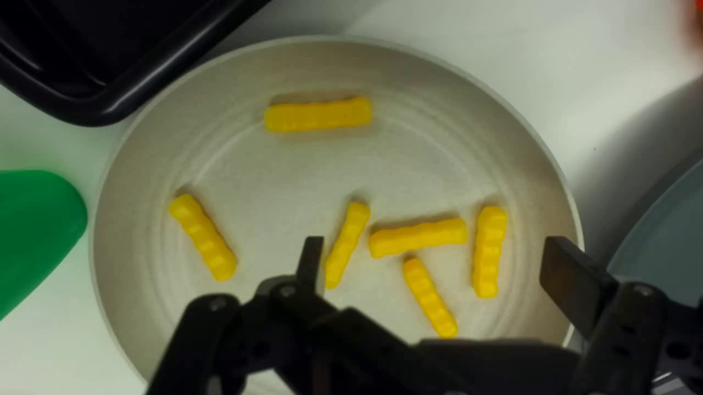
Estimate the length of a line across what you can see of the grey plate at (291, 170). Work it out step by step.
Actual size ≈ 23.5 cm
Edges: (94, 221), (564, 178)
Apparent size = √((564 - 94)² + (221 - 178)²) = 472 px
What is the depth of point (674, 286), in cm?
22.8
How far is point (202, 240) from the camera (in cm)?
22.6
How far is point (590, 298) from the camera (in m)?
0.127
